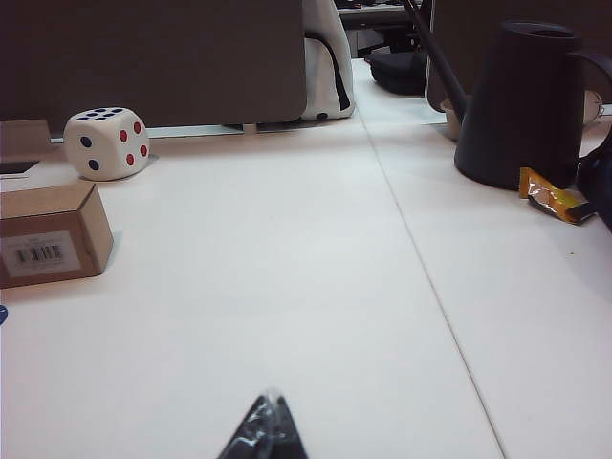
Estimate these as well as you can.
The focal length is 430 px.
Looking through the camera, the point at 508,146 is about 499 mm away.
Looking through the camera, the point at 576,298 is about 342 mm away.
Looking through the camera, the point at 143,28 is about 655 mm away.
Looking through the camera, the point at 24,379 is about 295 mm away.
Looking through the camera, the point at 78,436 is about 255 mm away.
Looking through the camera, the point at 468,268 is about 383 mm away.
